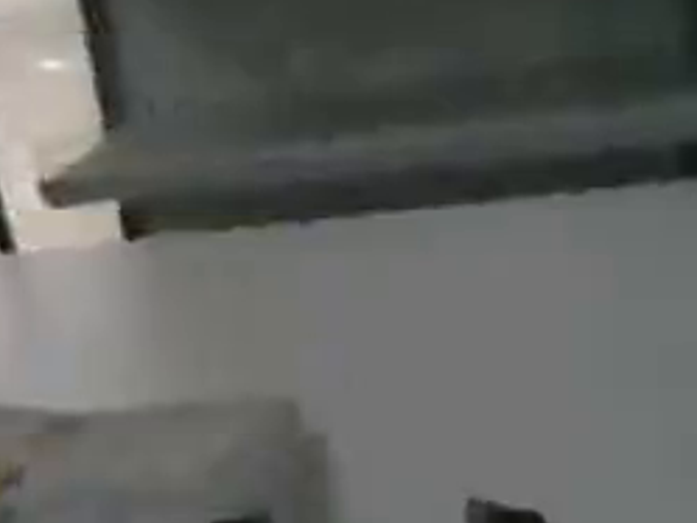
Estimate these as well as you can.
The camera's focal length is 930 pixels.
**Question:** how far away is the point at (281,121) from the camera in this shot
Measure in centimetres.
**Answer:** 133.7 centimetres

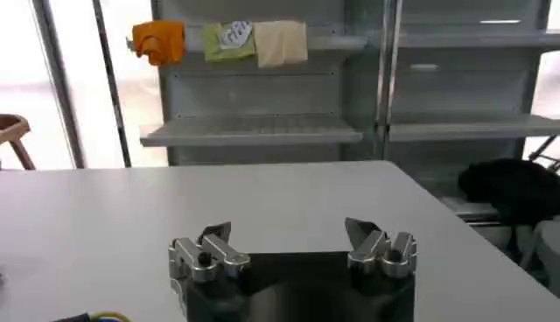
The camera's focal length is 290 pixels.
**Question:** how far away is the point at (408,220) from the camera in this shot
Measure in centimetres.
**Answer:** 42.4 centimetres

